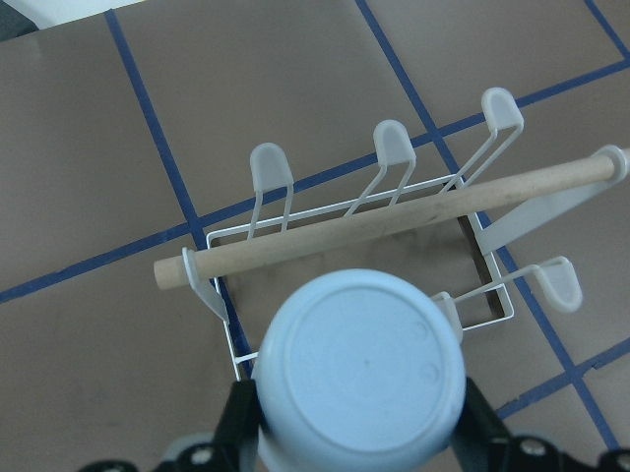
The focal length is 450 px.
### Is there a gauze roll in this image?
Nope.

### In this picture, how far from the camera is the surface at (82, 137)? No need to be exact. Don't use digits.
Forty centimetres.

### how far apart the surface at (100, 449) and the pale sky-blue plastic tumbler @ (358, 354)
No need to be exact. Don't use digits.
Twenty-nine centimetres.

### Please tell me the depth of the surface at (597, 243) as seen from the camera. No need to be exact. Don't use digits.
Forty-one centimetres.

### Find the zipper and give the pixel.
Not visible.

